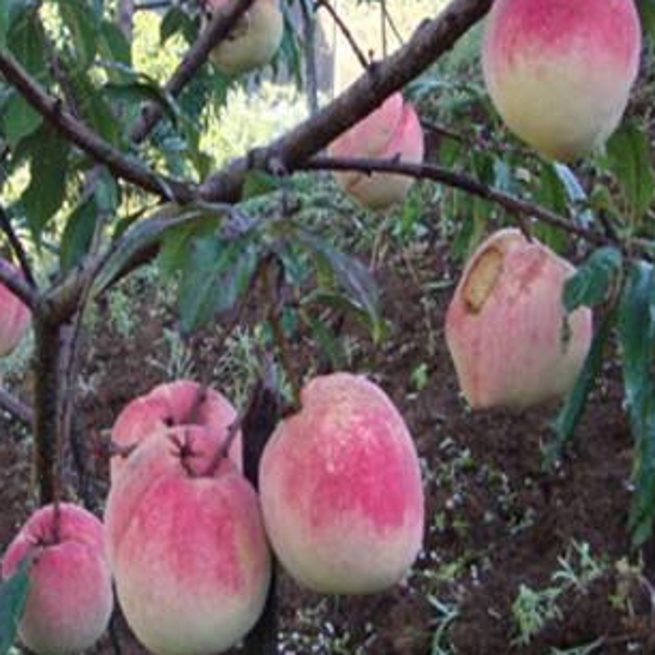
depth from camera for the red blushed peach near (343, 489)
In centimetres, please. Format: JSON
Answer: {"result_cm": 74.4}
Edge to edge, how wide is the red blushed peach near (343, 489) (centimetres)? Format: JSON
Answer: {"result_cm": 6.9}
